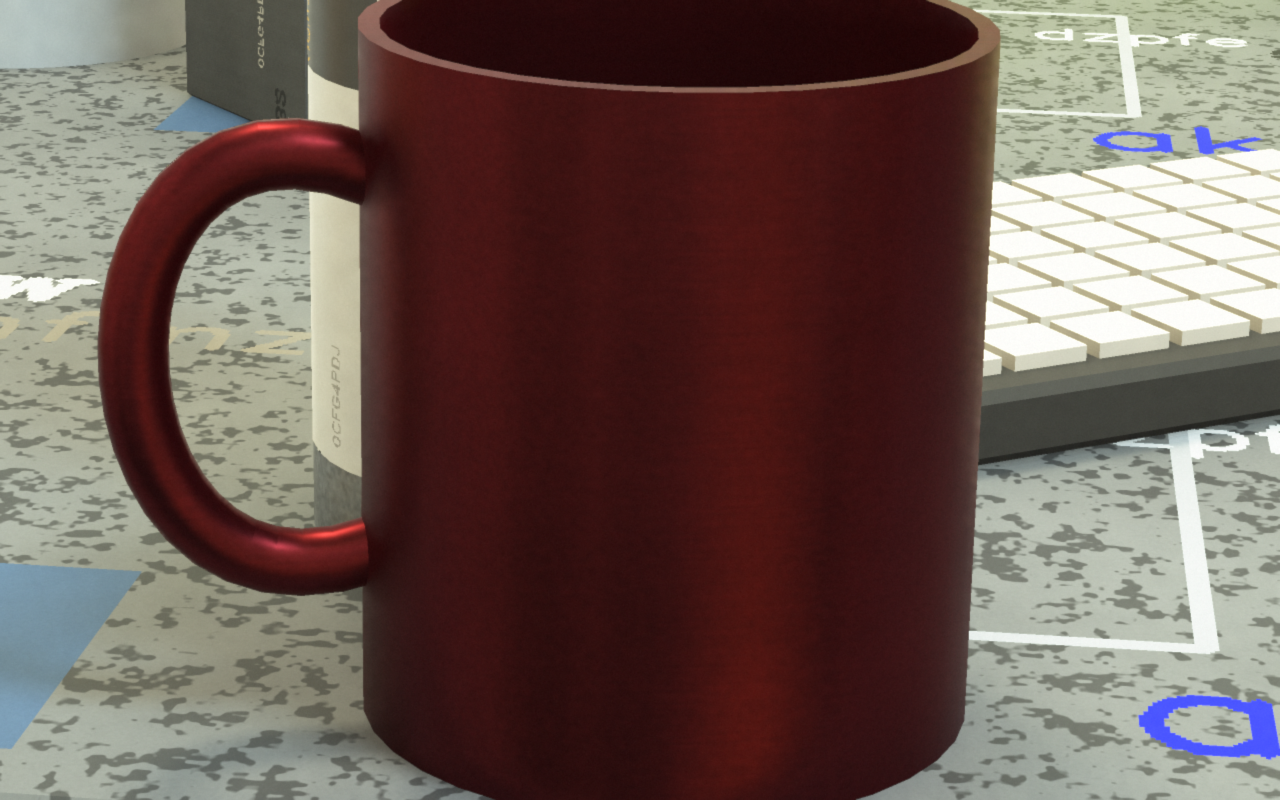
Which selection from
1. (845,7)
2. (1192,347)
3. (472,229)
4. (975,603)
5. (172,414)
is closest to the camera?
(472,229)

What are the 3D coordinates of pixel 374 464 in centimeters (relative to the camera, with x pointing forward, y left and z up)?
(45.5, 3.7, -0.9)

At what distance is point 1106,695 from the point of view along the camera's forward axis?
1.597ft

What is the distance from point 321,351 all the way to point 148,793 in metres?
0.108

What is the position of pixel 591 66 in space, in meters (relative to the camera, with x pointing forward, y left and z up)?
(0.495, 0.007, 0.051)

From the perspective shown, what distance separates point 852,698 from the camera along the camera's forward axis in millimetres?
444

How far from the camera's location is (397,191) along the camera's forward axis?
43.5 centimetres

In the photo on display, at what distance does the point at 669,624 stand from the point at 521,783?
33mm

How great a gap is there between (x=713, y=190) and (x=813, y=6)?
0.083 meters

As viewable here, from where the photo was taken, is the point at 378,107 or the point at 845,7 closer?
the point at 378,107

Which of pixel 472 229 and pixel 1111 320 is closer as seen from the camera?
pixel 472 229

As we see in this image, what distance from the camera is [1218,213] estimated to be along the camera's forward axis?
69.6cm

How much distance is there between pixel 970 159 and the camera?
43.7cm

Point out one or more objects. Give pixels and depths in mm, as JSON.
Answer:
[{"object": "mug", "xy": [628, 386], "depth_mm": 423}]

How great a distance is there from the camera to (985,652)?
0.502 metres

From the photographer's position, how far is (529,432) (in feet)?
1.407

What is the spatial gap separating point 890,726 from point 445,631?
63 mm

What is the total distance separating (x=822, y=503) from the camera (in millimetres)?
432
